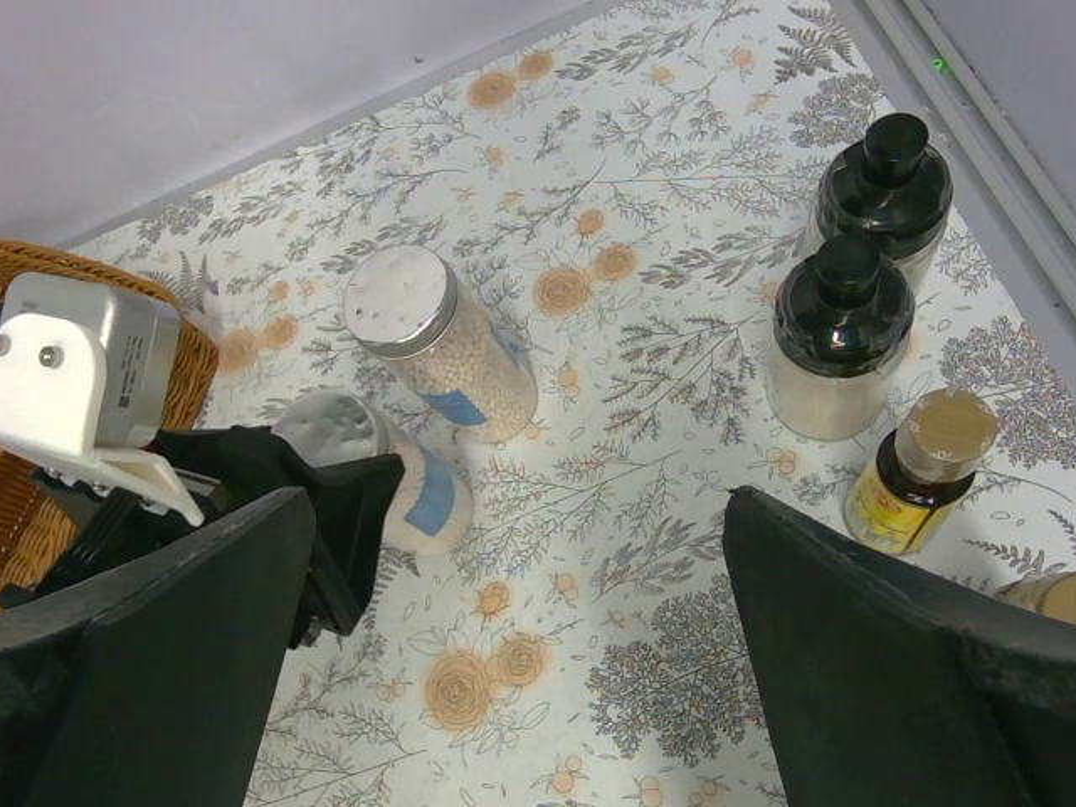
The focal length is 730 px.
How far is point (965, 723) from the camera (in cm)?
6.8
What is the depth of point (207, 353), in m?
0.556
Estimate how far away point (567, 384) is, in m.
0.474
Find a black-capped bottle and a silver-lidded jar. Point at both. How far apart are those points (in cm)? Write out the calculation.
Black-capped bottle: pixel (885, 189), depth ≈ 33.1 cm
Silver-lidded jar: pixel (414, 318), depth ≈ 34.2 cm
Difference in the image plane ≈ 22.5 cm
Depth difference = 34.2 − 33.1 = 1.1 cm
Total distance = √(difference in the image plane² + depth difference²) = √(22.5² + 1.1²) = 22.5 cm
